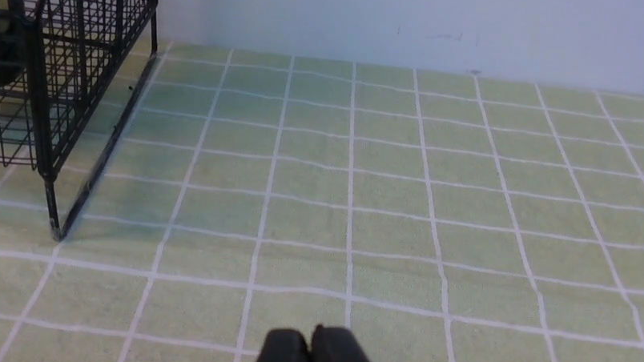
The distance between the lens and the spot at pixel x=402, y=173 is 46 cm.
From the lens, the spot at pixel x=0, y=155 is about 42 cm away.
Of the spot at pixel x=533, y=110 and the spot at pixel x=483, y=278, the camera is farther from the spot at pixel x=533, y=110.
Along the camera's viewing axis, the spot at pixel x=174, y=170 is 43 cm out.
From the lens, the spot at pixel x=489, y=347 is about 34 cm away.
The distance from the camera to the spot at pixel x=44, y=243 comes out to 36 cm.
